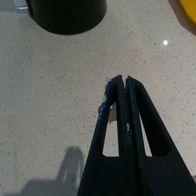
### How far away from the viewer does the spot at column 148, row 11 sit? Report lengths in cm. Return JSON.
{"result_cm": 41.7}

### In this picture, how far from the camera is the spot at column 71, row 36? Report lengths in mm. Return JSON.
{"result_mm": 390}

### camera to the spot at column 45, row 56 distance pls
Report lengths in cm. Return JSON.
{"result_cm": 37.0}

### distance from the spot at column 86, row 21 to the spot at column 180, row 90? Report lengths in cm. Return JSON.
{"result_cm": 18.3}

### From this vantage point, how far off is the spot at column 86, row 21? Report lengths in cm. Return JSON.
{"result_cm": 37.8}

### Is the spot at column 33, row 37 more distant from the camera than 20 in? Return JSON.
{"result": false}

